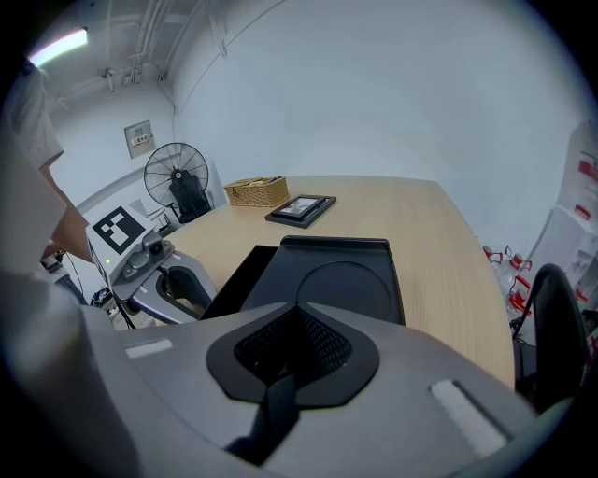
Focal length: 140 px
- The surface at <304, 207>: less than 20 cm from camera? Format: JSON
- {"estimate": false}
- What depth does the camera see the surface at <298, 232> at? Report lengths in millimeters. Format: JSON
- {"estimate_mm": 341}
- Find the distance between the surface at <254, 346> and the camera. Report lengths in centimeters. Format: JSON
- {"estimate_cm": 6.0}
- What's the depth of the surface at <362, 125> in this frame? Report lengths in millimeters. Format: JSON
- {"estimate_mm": 581}
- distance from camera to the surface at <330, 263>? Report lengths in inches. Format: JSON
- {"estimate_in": 5.8}
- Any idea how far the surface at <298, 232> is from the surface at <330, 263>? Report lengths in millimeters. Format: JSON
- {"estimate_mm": 200}
